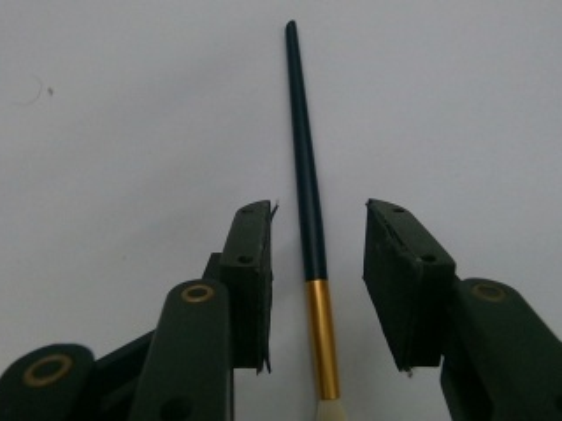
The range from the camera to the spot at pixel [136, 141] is 148 mm.
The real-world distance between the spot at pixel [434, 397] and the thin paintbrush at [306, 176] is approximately 82 mm.
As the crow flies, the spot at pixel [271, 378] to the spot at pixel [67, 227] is 90 mm.
